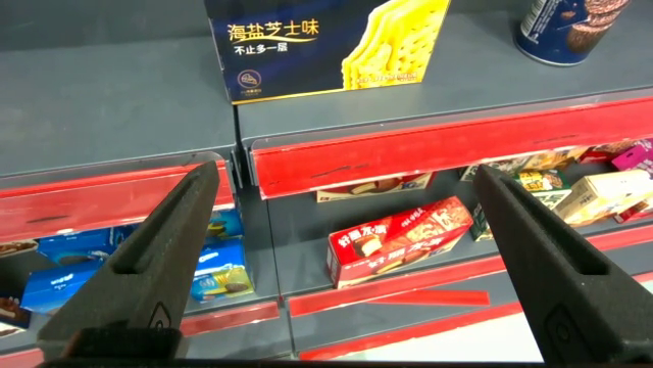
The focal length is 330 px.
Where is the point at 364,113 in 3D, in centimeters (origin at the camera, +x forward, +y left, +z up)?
(23.2, -2.8, 4.8)

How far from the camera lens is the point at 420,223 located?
19.52 inches

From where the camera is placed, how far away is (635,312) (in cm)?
6.4

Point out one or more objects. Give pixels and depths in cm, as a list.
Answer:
- dark blue box (327, 46): 21.1 cm

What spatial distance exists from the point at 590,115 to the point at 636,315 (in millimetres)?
257

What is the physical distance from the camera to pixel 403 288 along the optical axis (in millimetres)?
566

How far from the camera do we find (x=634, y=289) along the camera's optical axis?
0.069m

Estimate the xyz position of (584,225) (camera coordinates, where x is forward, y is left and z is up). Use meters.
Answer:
(0.607, -0.481, -0.080)

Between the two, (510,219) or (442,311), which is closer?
(510,219)

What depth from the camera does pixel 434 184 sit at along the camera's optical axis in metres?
0.653

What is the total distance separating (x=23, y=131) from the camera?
0.695 ft

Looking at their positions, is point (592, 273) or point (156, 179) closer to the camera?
point (592, 273)

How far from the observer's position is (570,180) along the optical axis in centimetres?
64.4

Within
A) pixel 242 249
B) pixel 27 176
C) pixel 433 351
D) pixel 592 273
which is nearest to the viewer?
pixel 592 273

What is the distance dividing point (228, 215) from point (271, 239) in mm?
98

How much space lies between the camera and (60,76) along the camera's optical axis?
243 millimetres

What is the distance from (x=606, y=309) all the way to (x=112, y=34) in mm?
345

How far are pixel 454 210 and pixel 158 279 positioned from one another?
0.499m
